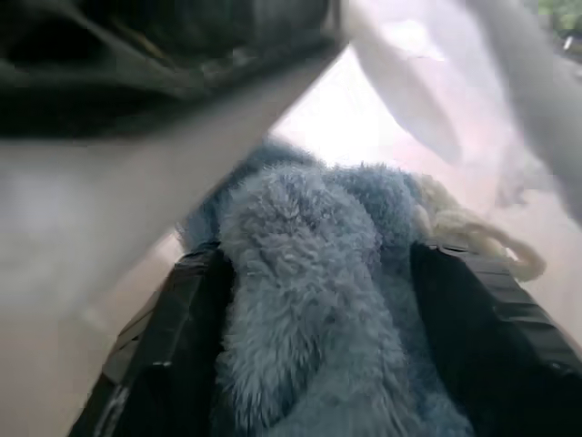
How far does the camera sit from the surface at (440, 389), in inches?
That's 2.8 in.

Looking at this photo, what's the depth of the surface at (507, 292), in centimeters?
About 6.7 cm.

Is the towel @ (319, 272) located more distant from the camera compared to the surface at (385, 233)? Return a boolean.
False

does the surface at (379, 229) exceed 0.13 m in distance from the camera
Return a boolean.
False

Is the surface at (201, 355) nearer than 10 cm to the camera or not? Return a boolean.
True

